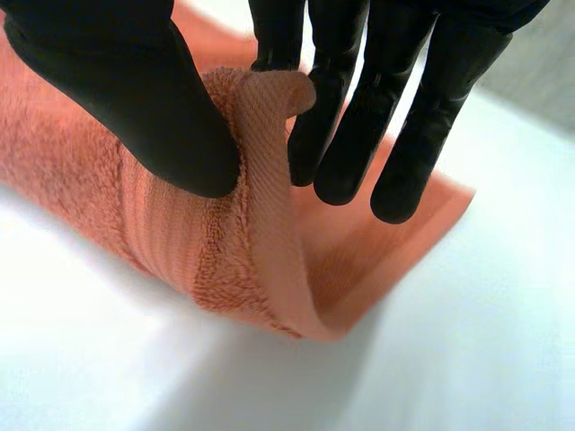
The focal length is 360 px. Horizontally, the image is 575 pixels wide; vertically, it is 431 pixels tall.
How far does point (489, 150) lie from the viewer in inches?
16.52

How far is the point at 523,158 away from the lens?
17.11 inches

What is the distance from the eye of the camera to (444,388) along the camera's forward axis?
0.626 feet

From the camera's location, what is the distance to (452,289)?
0.783 feet

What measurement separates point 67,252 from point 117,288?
3.7 centimetres

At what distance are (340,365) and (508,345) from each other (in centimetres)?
12.1

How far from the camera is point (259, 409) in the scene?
6.29 inches

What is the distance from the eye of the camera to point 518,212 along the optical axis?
33.5 cm

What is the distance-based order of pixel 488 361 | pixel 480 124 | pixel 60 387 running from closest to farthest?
pixel 60 387 < pixel 488 361 < pixel 480 124

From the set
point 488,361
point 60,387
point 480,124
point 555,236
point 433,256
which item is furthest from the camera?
point 480,124

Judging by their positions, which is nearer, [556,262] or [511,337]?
[511,337]

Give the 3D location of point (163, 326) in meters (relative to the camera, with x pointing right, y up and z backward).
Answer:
(-0.060, -0.057, -0.177)

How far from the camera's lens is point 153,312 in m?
0.18

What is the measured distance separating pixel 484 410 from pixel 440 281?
0.08 metres

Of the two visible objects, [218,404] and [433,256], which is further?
[433,256]

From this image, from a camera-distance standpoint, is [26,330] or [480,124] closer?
[26,330]

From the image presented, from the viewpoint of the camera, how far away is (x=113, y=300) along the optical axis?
183mm

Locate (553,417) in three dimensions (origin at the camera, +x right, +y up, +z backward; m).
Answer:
(0.154, -0.117, -0.201)

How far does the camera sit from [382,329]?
203 mm

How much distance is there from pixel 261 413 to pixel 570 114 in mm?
631

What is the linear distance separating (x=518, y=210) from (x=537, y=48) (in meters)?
0.34

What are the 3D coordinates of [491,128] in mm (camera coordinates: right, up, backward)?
(281, 114, -476)
